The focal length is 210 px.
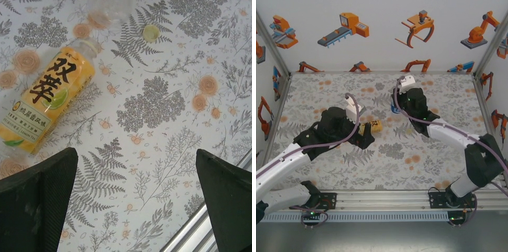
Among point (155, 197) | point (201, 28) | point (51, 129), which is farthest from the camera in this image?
point (201, 28)

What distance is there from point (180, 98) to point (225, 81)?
108mm

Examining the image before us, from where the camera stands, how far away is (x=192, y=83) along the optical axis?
38.7cm

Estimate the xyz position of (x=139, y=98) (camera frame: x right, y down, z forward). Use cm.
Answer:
(2.4, -5.0, 36.5)

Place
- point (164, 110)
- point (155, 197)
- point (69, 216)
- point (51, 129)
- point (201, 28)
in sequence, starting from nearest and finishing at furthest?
point (51, 129)
point (69, 216)
point (155, 197)
point (164, 110)
point (201, 28)

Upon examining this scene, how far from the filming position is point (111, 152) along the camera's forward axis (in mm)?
344

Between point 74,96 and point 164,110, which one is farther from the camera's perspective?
point 164,110

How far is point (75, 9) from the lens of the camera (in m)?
0.37

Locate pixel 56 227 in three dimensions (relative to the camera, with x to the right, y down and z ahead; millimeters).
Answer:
(-38, 55, 113)

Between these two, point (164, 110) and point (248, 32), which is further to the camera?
point (248, 32)

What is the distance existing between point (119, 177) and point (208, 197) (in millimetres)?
233

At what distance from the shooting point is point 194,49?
0.40 m

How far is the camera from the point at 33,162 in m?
0.32

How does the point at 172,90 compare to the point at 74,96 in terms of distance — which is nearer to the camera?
the point at 74,96

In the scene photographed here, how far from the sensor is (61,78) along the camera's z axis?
284 mm

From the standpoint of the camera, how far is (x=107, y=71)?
36.2 cm

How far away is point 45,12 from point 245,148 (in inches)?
17.42

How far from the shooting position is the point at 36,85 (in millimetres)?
282

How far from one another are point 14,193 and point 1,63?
326 millimetres

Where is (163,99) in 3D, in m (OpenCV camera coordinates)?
(0.069, -0.047, 0.373)

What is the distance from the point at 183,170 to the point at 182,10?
0.31 meters

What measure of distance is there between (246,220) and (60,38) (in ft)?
1.22

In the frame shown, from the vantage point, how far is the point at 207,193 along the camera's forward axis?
123mm
